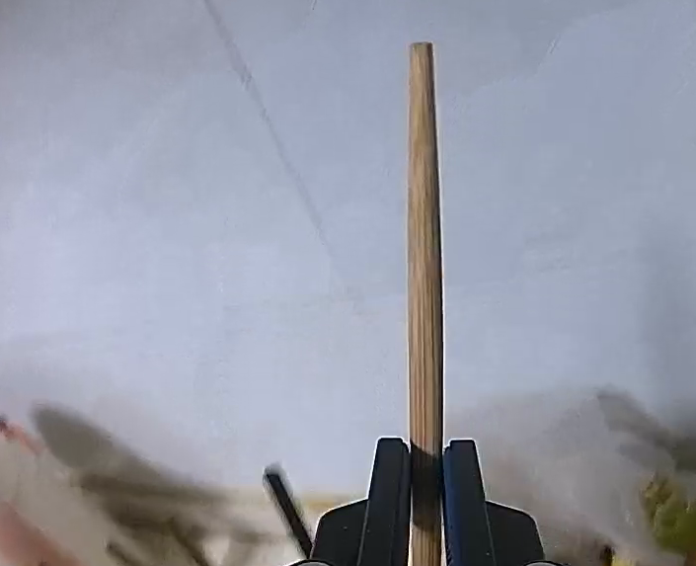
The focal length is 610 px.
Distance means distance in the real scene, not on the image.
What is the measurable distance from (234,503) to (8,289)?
248 millimetres

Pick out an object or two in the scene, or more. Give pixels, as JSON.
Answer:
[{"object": "pale wooden chopstick", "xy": [425, 244]}]

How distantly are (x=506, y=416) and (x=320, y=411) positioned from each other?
117 millimetres

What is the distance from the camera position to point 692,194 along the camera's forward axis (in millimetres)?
200

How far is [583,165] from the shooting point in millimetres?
207

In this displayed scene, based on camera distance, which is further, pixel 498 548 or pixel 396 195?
pixel 396 195

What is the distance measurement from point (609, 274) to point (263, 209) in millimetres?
150

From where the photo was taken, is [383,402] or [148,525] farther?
[148,525]

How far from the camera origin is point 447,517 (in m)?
0.099

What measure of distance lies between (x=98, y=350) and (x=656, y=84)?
357 millimetres

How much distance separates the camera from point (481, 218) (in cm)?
23.6

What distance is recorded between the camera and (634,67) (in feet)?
0.580

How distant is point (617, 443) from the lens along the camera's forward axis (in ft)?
0.776

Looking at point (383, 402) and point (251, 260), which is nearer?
point (251, 260)

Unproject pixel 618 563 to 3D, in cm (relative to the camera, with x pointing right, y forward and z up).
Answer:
(10.9, 21.4, -11.7)

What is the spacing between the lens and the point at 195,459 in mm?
451

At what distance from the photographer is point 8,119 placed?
266 millimetres

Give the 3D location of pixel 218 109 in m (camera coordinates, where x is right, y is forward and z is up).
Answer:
(-0.053, 0.235, 0.070)
